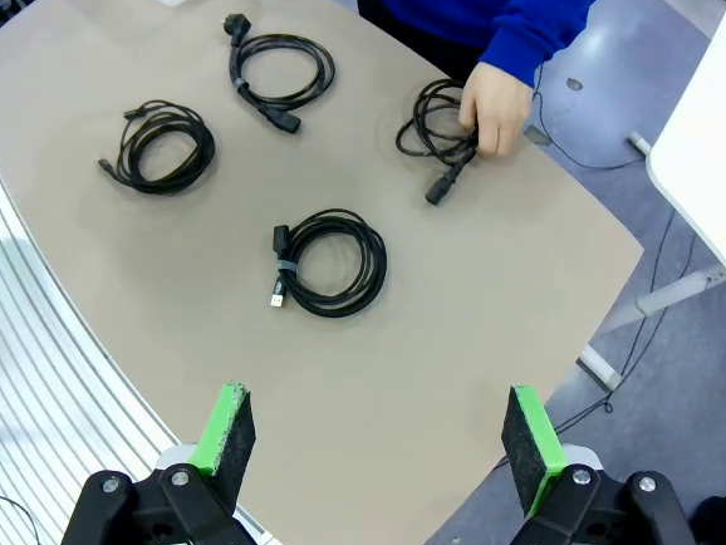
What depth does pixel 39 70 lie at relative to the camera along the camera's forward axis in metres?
0.607

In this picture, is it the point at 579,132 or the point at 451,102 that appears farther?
the point at 579,132

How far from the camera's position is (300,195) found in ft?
1.829

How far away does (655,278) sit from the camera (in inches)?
61.54

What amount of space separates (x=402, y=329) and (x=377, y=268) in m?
0.076

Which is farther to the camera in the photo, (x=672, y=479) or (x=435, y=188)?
(x=672, y=479)

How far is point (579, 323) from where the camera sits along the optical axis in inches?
20.95

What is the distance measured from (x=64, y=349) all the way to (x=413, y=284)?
21.76 inches

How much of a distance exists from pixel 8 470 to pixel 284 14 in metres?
0.893

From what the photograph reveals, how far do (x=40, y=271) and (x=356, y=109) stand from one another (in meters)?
0.587

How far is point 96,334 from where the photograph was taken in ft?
1.589

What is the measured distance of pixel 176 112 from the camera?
1.917 ft

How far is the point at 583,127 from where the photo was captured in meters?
1.755

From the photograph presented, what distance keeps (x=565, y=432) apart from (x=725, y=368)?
86.6 cm

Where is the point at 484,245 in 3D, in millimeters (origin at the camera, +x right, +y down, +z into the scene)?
(151, -34, 554)

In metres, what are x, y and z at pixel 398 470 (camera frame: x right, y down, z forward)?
(0.039, 0.216, 0.464)

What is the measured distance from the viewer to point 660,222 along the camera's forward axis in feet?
5.386

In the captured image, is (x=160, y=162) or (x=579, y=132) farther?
(x=579, y=132)

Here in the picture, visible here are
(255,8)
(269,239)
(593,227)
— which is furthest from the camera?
(255,8)

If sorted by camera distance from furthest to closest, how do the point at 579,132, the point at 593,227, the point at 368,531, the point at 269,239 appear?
1. the point at 579,132
2. the point at 593,227
3. the point at 269,239
4. the point at 368,531

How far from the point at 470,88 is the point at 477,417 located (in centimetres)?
40.8

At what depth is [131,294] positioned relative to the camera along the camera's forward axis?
0.503m

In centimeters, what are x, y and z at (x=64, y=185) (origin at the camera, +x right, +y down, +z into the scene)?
(-42.4, -12.5, 54.2)
